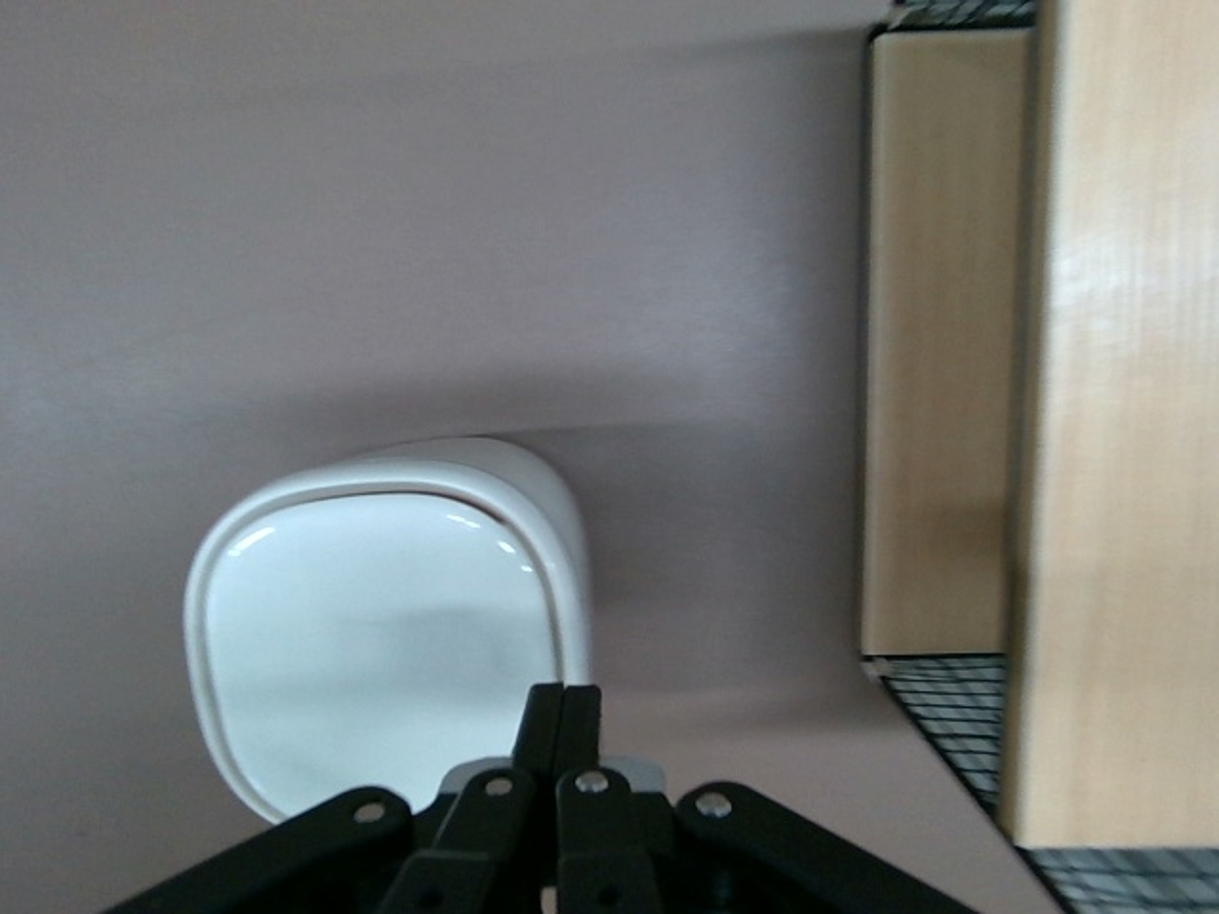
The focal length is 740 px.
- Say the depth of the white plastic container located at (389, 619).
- roughly 9 inches
